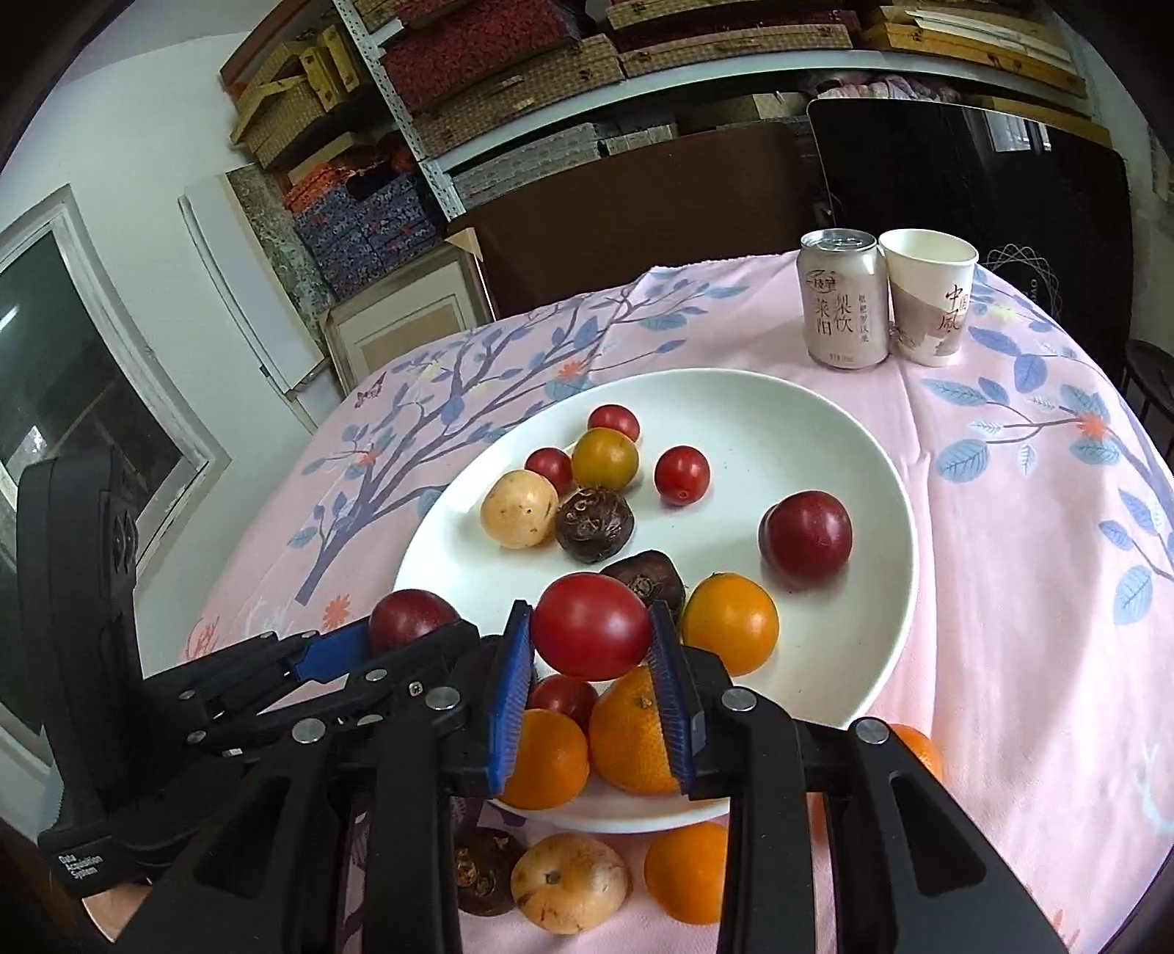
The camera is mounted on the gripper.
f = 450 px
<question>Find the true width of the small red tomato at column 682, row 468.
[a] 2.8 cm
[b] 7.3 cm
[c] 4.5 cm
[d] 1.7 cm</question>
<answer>a</answer>
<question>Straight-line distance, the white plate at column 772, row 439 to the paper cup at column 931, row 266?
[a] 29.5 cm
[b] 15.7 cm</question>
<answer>b</answer>
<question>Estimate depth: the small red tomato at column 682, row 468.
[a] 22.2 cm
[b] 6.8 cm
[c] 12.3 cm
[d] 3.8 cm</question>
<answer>a</answer>
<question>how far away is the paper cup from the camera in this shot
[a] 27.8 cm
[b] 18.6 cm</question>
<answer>b</answer>
